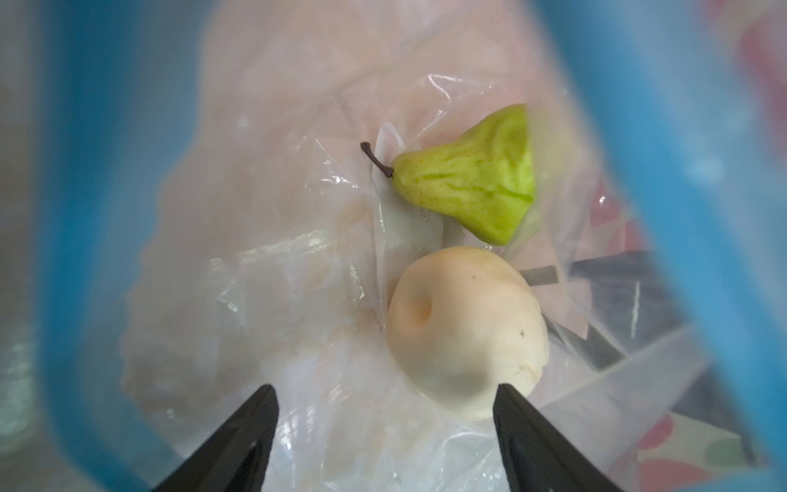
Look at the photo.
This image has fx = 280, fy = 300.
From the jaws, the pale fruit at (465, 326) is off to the right as seen in the photo.
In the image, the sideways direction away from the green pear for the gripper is left.
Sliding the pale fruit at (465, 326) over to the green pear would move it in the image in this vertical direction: up.
